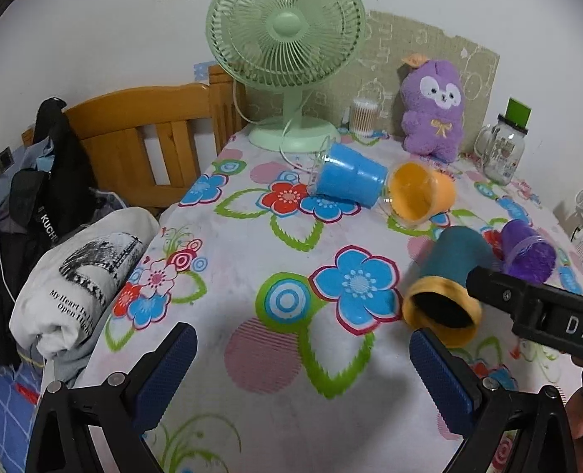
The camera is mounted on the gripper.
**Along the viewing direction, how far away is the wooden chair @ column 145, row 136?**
580mm

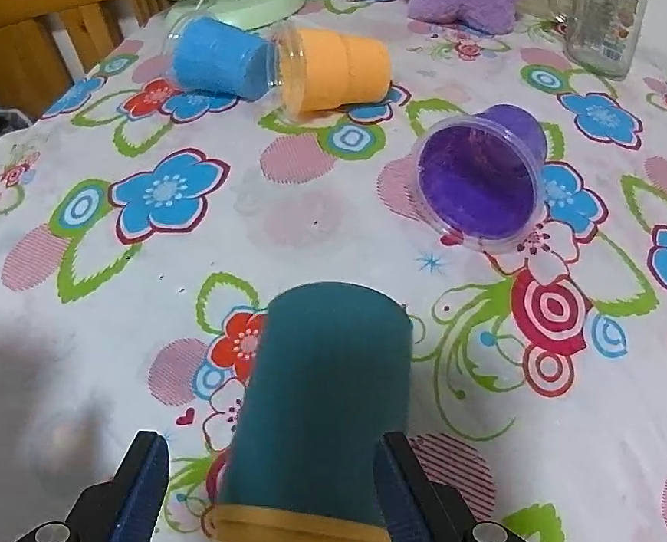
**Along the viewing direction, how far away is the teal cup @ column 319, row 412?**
136mm

